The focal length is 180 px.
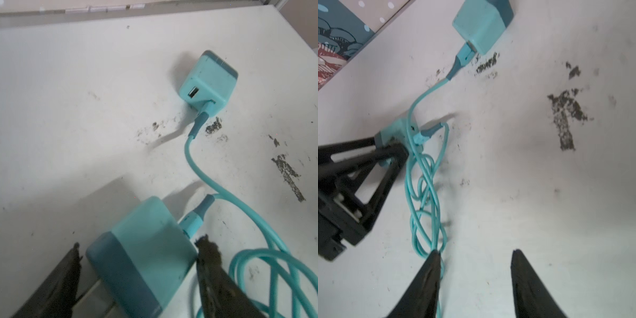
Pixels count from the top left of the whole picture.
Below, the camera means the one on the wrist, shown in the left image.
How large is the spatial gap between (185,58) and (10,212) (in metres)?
0.202

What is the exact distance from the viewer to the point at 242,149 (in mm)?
184

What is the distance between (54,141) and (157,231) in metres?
0.084

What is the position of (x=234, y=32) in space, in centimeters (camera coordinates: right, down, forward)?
(10.7, -17.2, 27.1)

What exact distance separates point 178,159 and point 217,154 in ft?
0.136

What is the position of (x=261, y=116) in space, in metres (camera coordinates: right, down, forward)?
(0.115, -0.045, 0.219)

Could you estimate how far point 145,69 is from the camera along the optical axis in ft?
0.554

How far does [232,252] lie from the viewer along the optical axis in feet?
0.457

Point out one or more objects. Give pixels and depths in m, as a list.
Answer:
- teal plug [147,233]: 0.091 m

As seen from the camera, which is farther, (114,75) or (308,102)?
(308,102)

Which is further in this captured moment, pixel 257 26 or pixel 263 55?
pixel 257 26

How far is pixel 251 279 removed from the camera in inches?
5.46

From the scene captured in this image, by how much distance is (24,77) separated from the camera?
0.378 feet

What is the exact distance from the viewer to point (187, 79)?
0.161 m

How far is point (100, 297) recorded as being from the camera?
0.094 m

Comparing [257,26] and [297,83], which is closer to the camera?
[297,83]

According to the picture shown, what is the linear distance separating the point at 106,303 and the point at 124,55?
0.581ft

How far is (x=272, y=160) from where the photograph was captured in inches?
7.82
